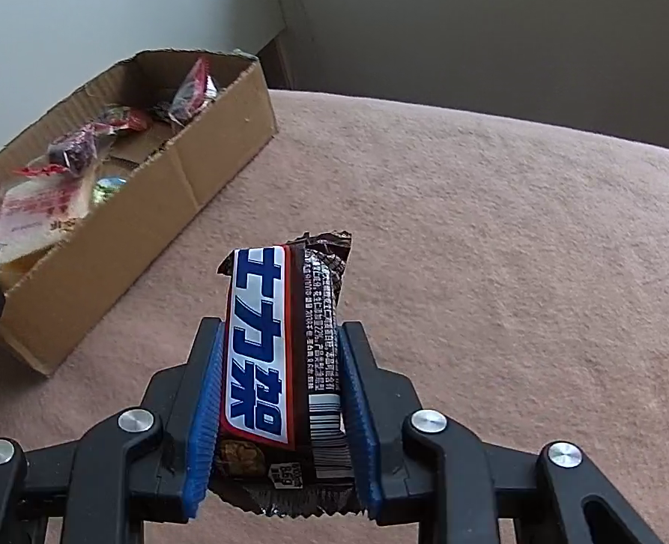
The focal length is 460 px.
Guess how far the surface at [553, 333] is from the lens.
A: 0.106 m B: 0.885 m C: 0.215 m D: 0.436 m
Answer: C: 0.215 m
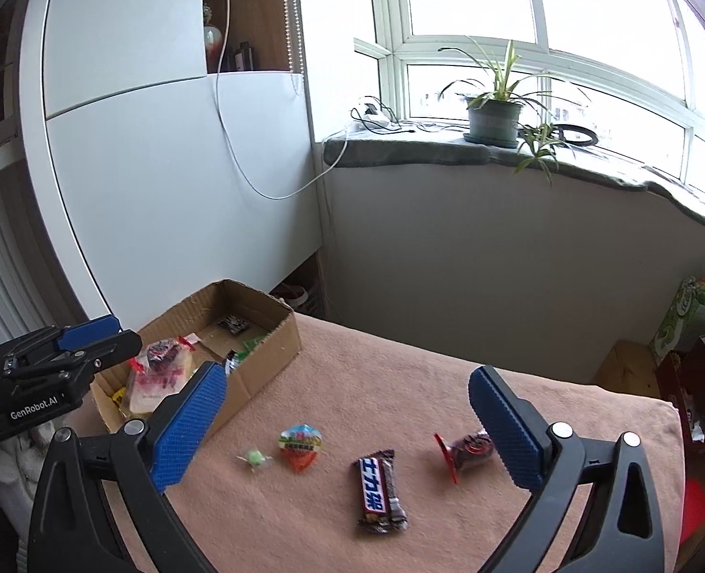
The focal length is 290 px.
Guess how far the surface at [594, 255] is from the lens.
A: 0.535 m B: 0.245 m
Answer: A: 0.535 m
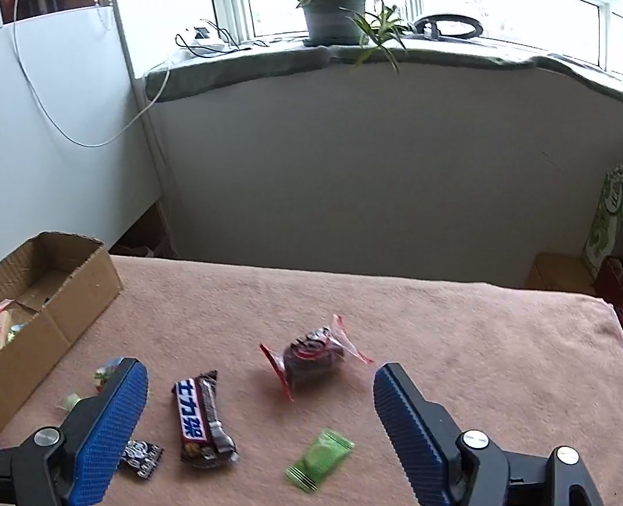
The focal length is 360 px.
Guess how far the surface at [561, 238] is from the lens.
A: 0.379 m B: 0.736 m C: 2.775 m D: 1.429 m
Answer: B: 0.736 m
